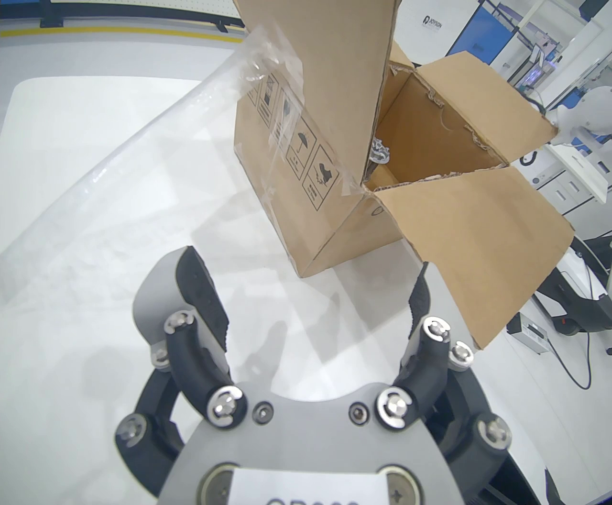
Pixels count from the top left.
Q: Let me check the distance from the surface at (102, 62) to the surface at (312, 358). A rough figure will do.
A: approximately 196 cm
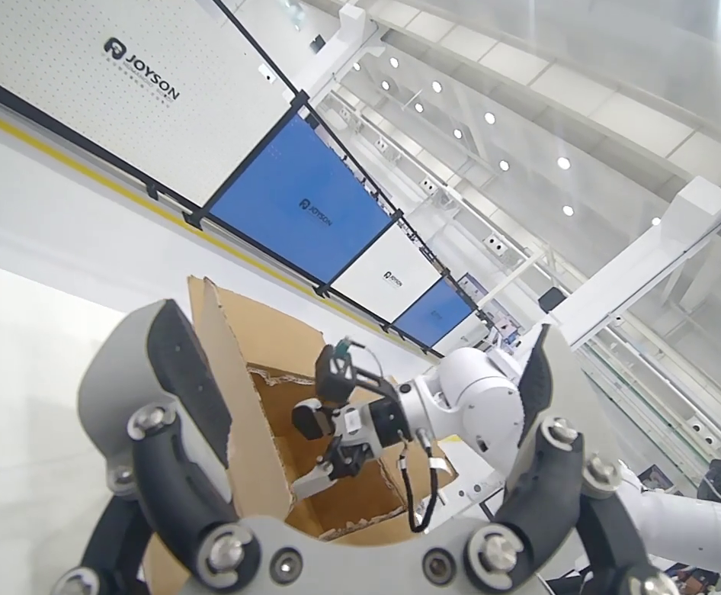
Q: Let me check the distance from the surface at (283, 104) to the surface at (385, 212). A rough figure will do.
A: approximately 136 cm
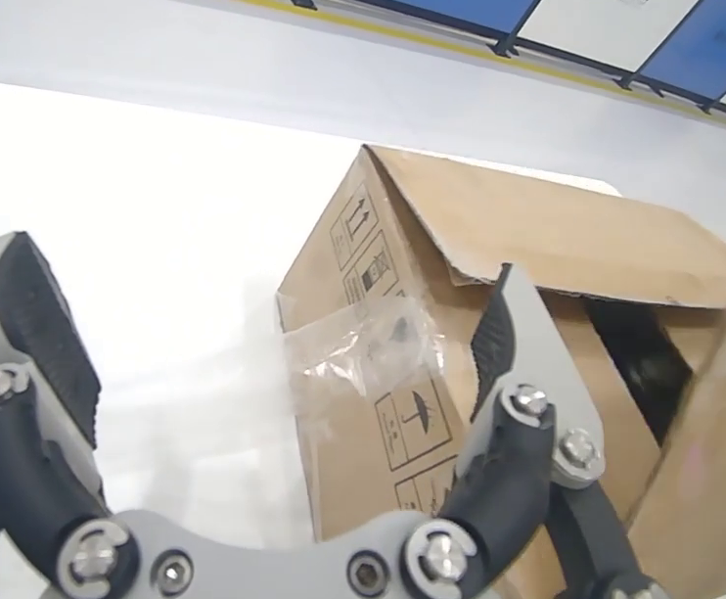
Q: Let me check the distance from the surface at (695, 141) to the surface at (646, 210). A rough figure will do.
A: approximately 411 cm
